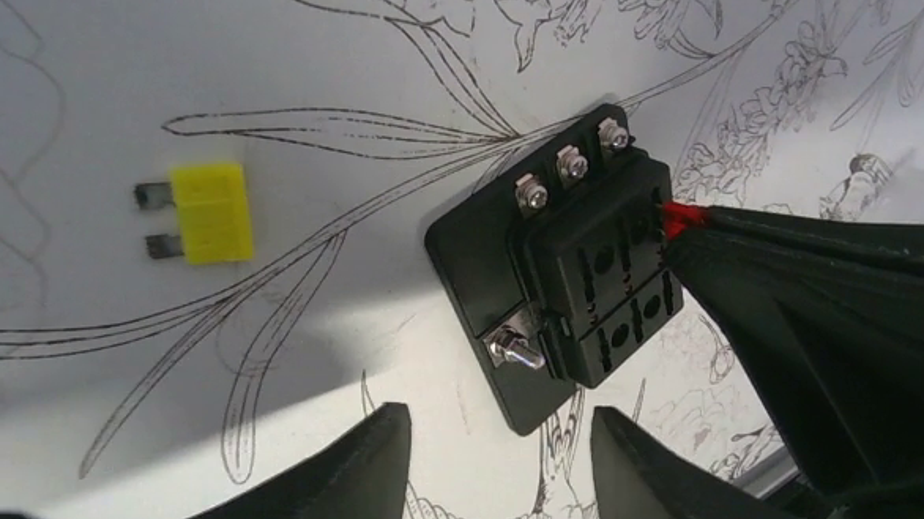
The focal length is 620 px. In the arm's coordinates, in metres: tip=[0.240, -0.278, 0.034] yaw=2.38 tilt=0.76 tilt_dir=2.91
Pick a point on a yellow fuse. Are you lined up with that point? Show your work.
Yellow fuse: at (210, 213)
Going straight down, the gripper lands at: (413, 366)
Error right in the picture ≈ -0.043 m
Error up in the picture ≈ 0.054 m
Picture right, in the arm's axes = (cos(yaw), sin(yaw)) = (cos(2.38), sin(2.38)) = (-0.724, 0.690)
Picture up, in the arm's axes = (-sin(yaw), cos(yaw)) = (-0.690, -0.724)
Move = error right · picture right + error up · picture up = -0.043 · (-0.724, 0.690) + 0.054 · (-0.690, -0.724) = (-0.006, -0.069) m
Goal = tip + move = (0.240, -0.278) + (-0.006, -0.069) = (0.234, -0.347) m
Length of the move = √((-0.006)² + (-0.069)²) = 0.069 m
Lined up (within 0.02 m)? 0.069 ≥ 0.02, so no
